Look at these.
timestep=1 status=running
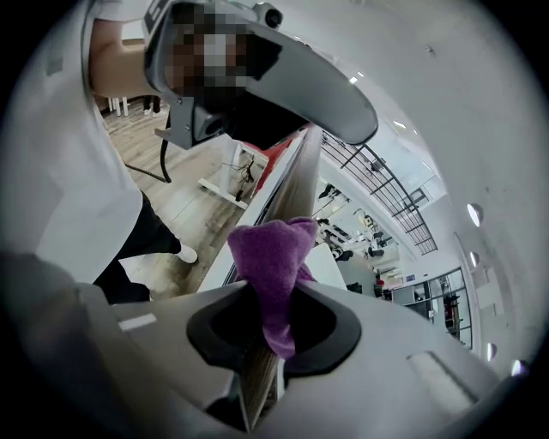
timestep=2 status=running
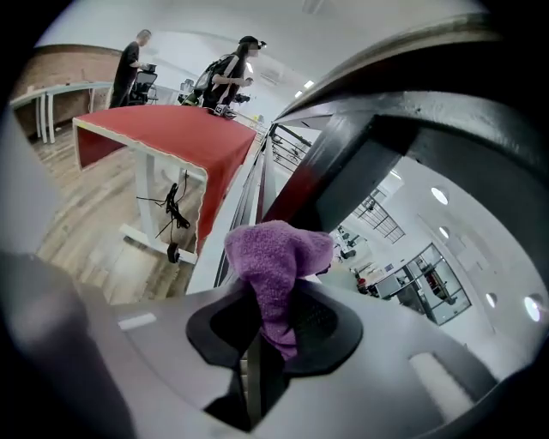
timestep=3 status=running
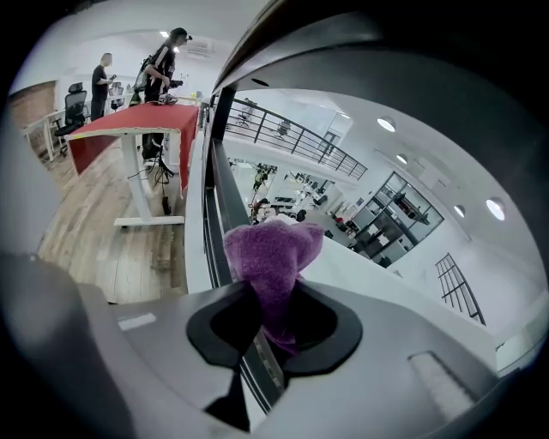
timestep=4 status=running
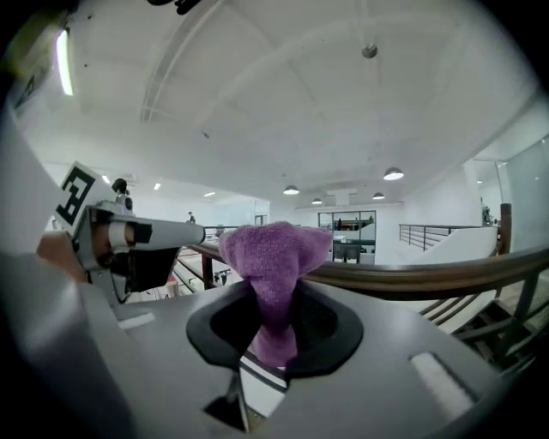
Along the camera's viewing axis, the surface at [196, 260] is 9.3 ft out.
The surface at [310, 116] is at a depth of 8.1 ft.
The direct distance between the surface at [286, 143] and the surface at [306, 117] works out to 3.4 ft.
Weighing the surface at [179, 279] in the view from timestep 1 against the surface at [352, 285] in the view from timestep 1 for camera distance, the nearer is the surface at [179, 279] in the view from timestep 1.
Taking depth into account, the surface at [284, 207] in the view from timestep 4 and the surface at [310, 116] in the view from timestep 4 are 15.7 ft apart.
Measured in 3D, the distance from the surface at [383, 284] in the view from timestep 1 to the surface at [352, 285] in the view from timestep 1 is 11.5 ft.
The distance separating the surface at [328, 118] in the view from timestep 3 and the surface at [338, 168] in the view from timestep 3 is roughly 7.0 ft.
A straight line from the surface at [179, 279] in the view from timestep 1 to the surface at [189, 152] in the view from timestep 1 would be 4.6 ft long.
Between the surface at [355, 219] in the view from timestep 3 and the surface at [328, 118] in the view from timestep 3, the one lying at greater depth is the surface at [355, 219] in the view from timestep 3.
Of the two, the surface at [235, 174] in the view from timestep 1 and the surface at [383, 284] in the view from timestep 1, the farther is the surface at [383, 284] in the view from timestep 1.
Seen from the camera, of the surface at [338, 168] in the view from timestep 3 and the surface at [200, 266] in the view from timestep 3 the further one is the surface at [338, 168] in the view from timestep 3.
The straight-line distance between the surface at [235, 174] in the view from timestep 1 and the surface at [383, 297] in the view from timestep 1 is 26.5 ft.
